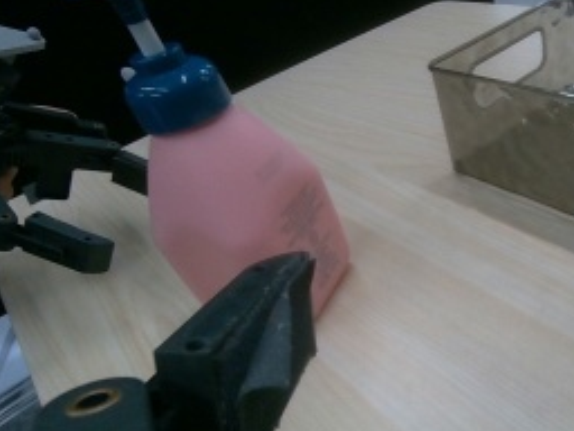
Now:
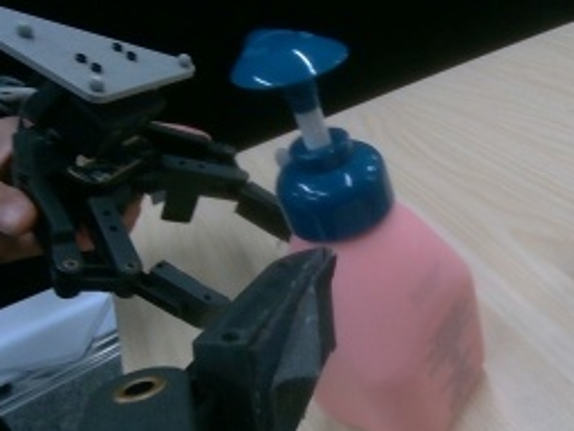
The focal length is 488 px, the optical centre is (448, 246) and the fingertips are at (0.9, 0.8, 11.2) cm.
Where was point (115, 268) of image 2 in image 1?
out of view
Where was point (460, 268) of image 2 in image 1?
[304, 160]
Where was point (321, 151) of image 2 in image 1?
[156, 56]
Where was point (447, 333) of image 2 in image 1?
[299, 213]
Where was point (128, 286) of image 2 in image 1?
[5, 237]
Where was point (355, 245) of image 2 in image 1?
[197, 134]
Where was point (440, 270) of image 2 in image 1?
[282, 157]
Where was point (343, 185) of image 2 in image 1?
[180, 82]
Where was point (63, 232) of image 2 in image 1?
out of view
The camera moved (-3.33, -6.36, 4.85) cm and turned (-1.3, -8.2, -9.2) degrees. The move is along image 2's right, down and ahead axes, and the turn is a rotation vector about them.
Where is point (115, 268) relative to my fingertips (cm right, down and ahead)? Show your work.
In image 1: out of view, so can't triangulate
Depth ≈ 22.4 cm
Right of the camera ≈ -15.5 cm
Down from the camera ≈ 1.0 cm
From the fingertips = (right, down, depth) − fingertips = (-15.5, 1.0, 22.4) − (0.9, 0.8, 11.2) = (-16.4, 0.2, 11.2) cm
Between the fingers? no
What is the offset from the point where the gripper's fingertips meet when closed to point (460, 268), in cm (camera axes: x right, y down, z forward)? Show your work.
In image 1: (304, 160)
Lens distortion: small
Without the rotation = (304, 160) rotated by (1.3, 8.2, 9.2) degrees = (392, 135)
Shift in y = 135 − 268 = -133 px
Pixels from centre = 135 − 246 = -111 px
Depth = (focal length × move down − pixels from centre × move ahead) / shift = (488 × (-6.36) − (-111) × 4.85) / (-133) = (-3103.68 − (-538.35)) / (-133) = -2565.33 / (-133) = 19.3 cm
Right of the camera = (x − centre x) × depth / focal length = (460 − 448) × 19.3 / 488 = 0.5 cm
Down from the camera = (y − centre y) × depth / focal length = (268 − 246) × 19.3 / 488 = 0.9 cm
From the fingertips = (right, down, depth) − fingertips = (0.5, 0.9, 19.3) − (0.9, 0.8, 11.2) = (-0.4, 0.1, 8.1) cm
Between the fingers? no
